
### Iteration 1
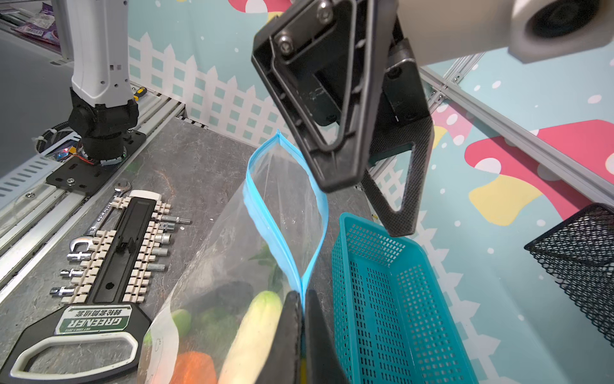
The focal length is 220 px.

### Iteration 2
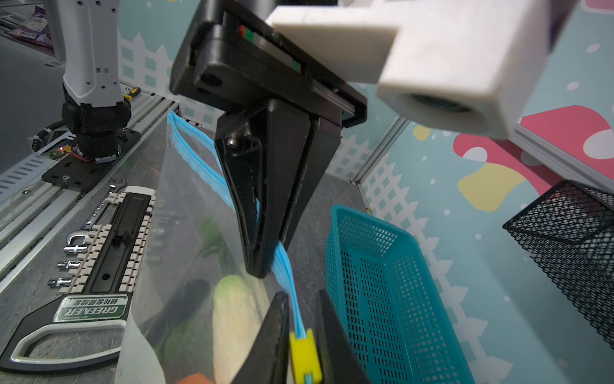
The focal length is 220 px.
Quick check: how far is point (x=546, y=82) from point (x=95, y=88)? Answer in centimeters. About 83.6 cm, straight-line.
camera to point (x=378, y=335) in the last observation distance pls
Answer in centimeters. Depth: 46.5 cm.
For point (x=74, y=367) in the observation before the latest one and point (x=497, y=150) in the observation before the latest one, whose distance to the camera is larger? Probably point (x=497, y=150) in the observation before the latest one.
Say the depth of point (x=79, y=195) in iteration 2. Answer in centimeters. It's about 40.0 cm away.
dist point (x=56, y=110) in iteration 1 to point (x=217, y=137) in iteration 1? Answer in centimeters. Just about 34.7 cm.
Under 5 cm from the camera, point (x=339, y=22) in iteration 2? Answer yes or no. no
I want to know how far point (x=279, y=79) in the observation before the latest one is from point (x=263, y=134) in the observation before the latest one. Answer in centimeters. Roughly 69.5 cm in a straight line.
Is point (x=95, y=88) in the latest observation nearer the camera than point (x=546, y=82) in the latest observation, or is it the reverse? The closer one is point (x=95, y=88) in the latest observation.
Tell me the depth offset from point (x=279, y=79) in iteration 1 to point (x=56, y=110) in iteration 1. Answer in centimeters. Close to 37.8 cm.
